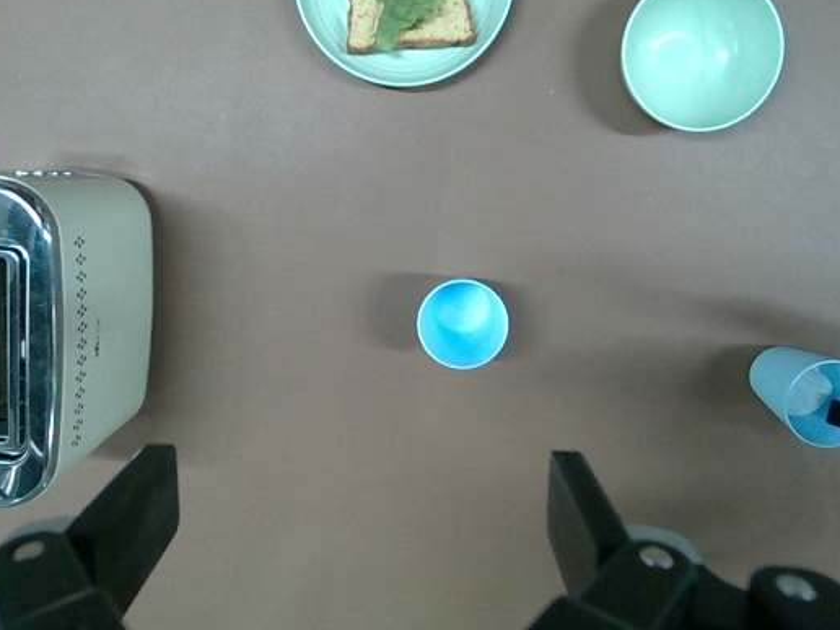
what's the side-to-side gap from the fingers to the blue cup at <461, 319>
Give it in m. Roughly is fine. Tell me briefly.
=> Probably 0.06 m to the right.
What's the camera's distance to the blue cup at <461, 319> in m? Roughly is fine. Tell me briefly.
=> Maybe 0.60 m.
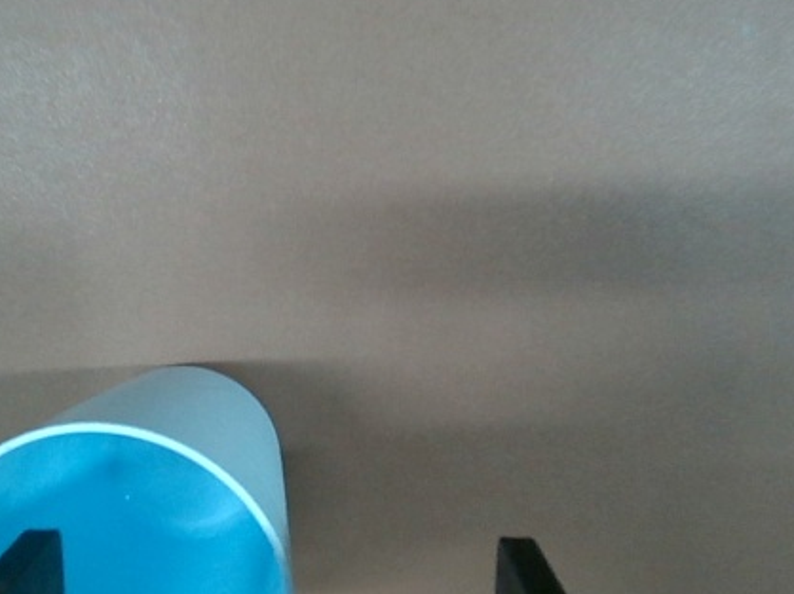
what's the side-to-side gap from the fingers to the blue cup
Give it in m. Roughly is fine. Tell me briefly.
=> Probably 0.04 m to the left.
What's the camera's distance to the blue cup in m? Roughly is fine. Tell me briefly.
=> Maybe 0.23 m.
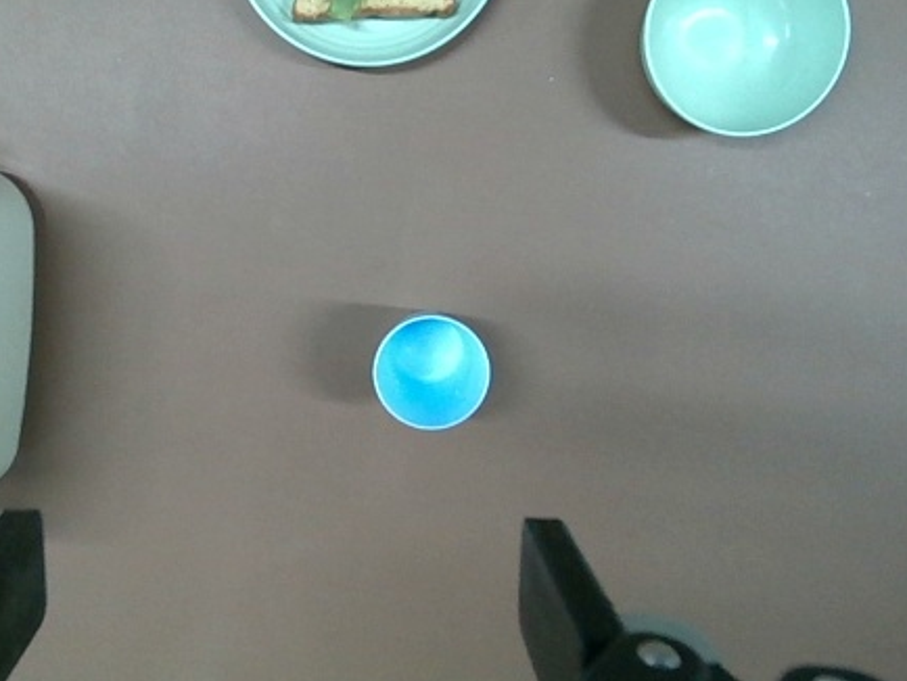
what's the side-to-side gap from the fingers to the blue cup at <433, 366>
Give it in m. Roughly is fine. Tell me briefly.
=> Probably 0.08 m to the right.
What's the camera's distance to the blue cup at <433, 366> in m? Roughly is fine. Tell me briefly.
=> Maybe 0.60 m.
